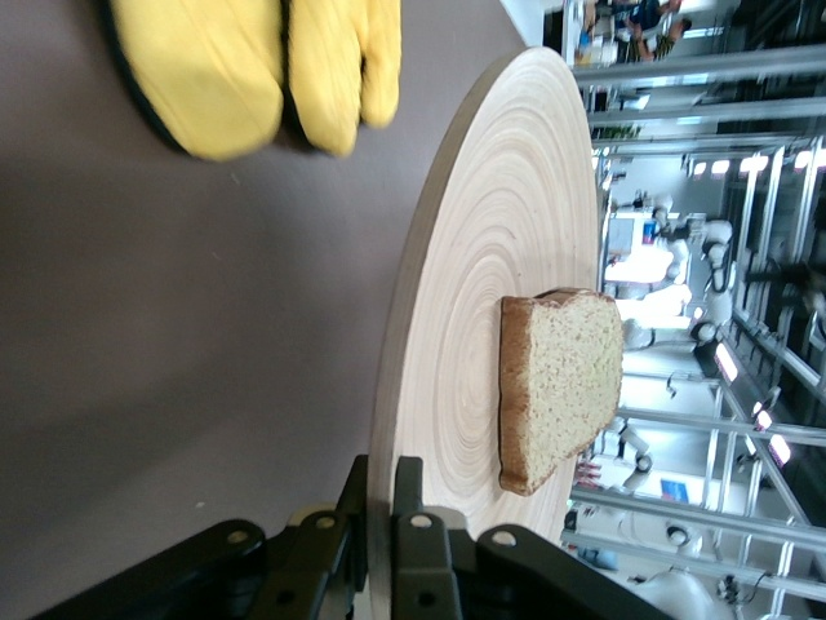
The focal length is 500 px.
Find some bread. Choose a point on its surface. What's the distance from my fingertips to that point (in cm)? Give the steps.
Where the fingertips would meet: at (385, 504), depth ≈ 16.4 cm
Bread: at (560, 348), depth ≈ 29.2 cm
Forward = object depth - fingertip depth = 29.2 - 16.4 = 12.8 cm
Right of the fingertips ≈ 9.4 cm
Down from the fingertips ≈ -4.3 cm
Total distance = √(forward² + right² + down²) = √(12.8² + 9.4² + (-4.3)²) = 16.5 cm
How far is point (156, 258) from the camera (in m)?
0.210
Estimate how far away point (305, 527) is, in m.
0.118
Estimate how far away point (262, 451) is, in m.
0.287
